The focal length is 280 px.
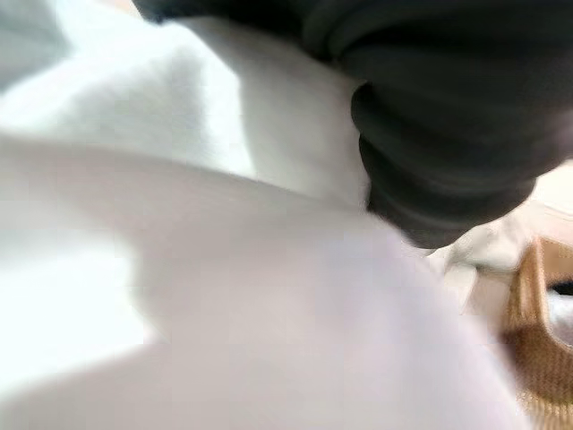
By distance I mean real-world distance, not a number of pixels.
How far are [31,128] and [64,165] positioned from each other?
0.012 meters

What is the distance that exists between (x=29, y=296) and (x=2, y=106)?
0.049 m

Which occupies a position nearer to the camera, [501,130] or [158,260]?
[501,130]

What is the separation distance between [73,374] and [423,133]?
0.100 metres

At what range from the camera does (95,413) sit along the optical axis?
0.201ft

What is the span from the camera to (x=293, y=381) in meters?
0.072

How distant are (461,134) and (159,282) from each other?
0.289ft

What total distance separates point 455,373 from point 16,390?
0.108 meters

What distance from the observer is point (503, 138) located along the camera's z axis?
0.060 meters

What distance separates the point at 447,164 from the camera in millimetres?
69

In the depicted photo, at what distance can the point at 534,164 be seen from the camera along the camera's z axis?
2.56 inches

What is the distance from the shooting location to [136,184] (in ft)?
0.253

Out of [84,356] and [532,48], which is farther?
[84,356]

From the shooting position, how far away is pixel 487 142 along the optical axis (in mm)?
63

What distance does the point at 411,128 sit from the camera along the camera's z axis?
68mm

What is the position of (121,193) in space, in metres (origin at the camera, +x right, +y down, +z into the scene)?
(-0.046, -0.010, 0.076)

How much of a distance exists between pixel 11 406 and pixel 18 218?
0.048m

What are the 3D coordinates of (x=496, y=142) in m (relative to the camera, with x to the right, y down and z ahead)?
(0.045, -0.020, 0.062)

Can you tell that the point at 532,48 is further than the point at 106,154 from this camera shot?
No

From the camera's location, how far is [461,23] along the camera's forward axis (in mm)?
48

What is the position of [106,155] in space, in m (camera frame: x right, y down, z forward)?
(-0.052, -0.021, 0.078)
